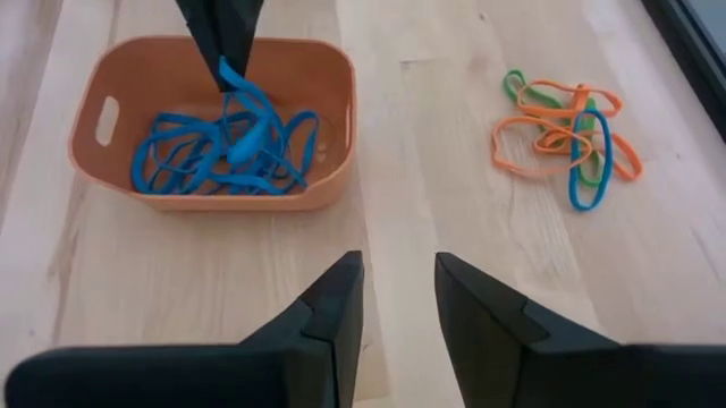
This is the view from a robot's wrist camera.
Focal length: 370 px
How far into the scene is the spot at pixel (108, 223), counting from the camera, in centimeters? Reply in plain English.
In this image, the depth of the spot at pixel (108, 223) is roughly 23.8 centimeters.

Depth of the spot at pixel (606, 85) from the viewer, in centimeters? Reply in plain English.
Seen from the camera, the spot at pixel (606, 85) lies at a depth of 31.4 centimeters.

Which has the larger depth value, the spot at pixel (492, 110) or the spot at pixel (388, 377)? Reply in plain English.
When the spot at pixel (492, 110) and the spot at pixel (388, 377) are compared by camera distance, the farther is the spot at pixel (492, 110).

